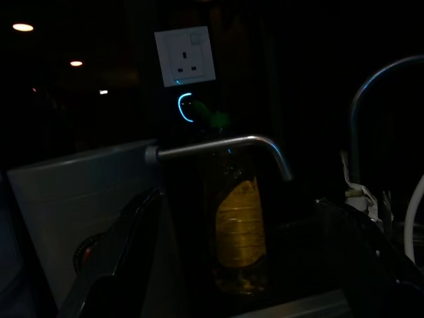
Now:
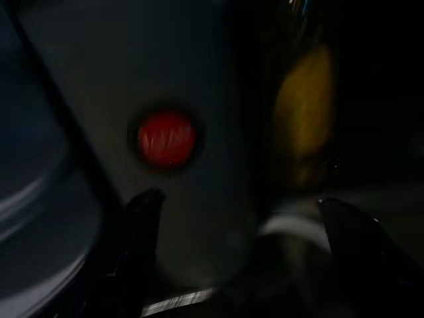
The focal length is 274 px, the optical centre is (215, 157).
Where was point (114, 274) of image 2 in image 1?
on the gripper
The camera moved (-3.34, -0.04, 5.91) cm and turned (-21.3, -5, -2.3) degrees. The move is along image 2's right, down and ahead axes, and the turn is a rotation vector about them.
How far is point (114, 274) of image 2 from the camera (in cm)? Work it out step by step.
In image 1: it moves with the camera, so can't triangulate
Depth by eye ≈ 6.4 cm
